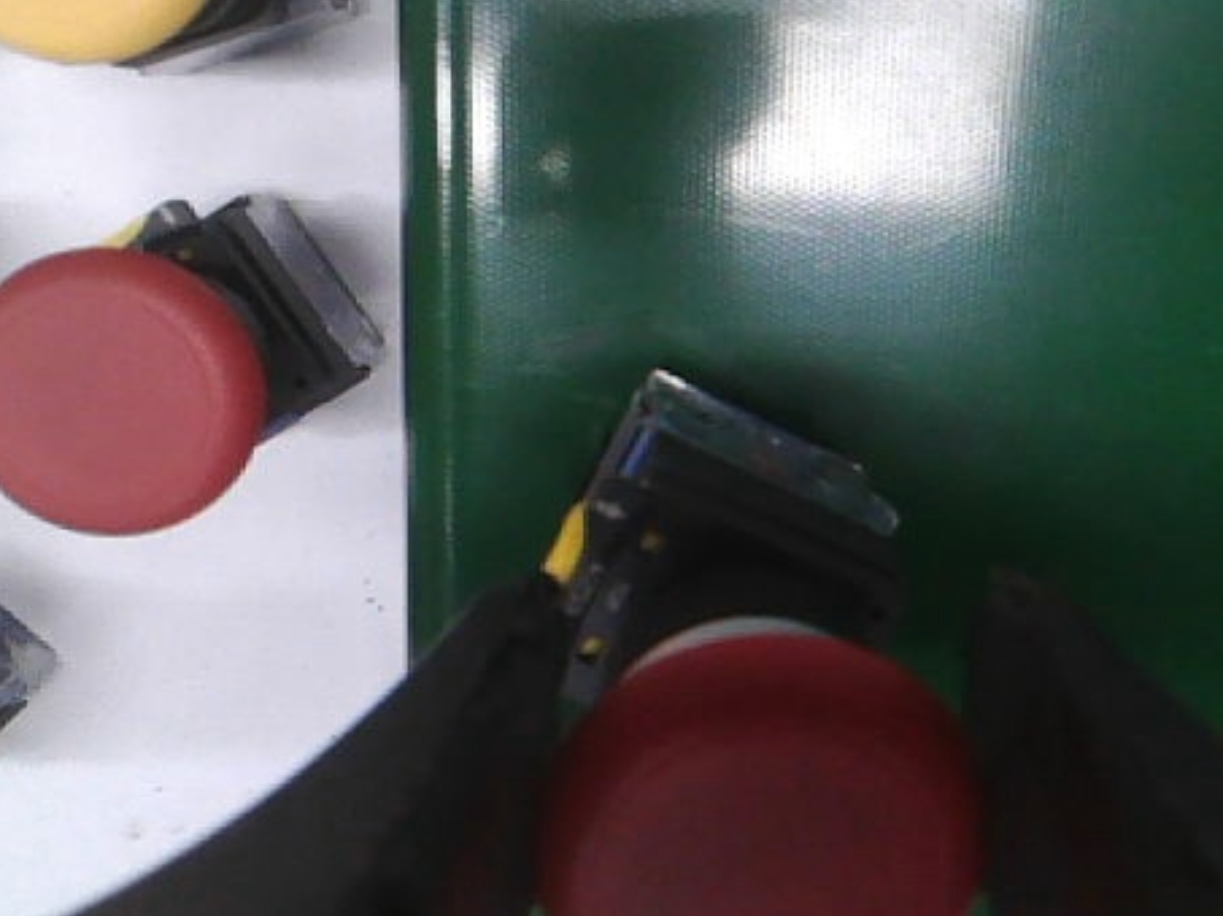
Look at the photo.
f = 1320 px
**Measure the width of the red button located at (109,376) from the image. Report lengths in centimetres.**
About 3.7 cm

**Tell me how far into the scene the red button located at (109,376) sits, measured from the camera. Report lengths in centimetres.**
About 17.1 cm

